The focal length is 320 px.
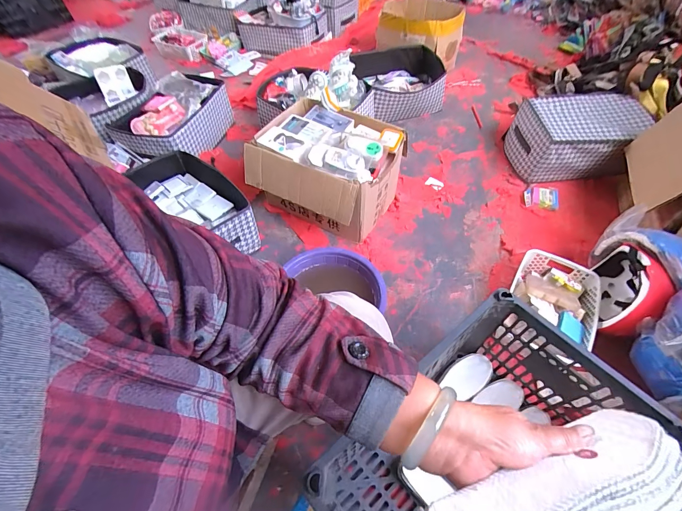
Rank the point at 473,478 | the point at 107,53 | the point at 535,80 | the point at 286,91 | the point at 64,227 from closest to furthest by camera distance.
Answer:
1. the point at 64,227
2. the point at 473,478
3. the point at 286,91
4. the point at 535,80
5. the point at 107,53

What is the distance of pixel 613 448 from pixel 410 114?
4.829 feet

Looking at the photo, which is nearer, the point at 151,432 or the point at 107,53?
the point at 151,432

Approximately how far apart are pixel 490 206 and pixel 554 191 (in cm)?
25.6

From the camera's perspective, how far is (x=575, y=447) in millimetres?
266

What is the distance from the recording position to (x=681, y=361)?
0.64 meters

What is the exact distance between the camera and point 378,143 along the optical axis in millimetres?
912

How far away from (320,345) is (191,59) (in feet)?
8.18

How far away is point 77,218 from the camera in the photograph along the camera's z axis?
0.17 metres

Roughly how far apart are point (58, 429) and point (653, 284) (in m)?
1.00

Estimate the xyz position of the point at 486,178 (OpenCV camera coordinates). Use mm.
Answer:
(567, -300, 1264)

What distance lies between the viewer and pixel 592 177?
123.8cm

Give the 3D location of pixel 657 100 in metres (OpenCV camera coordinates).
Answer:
(1.153, -0.565, 1.177)

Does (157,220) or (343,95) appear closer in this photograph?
(157,220)

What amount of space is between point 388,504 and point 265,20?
2839 mm

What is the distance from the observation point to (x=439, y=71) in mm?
1514

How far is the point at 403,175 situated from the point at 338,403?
112.2cm

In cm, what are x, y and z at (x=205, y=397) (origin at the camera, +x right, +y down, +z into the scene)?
(-10.8, 11.3, 25.8)

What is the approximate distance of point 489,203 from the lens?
3.781 feet

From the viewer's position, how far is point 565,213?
3.709 feet

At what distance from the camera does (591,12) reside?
194.9cm

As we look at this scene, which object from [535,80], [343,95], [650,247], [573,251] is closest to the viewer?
[650,247]

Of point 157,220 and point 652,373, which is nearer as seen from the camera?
point 157,220
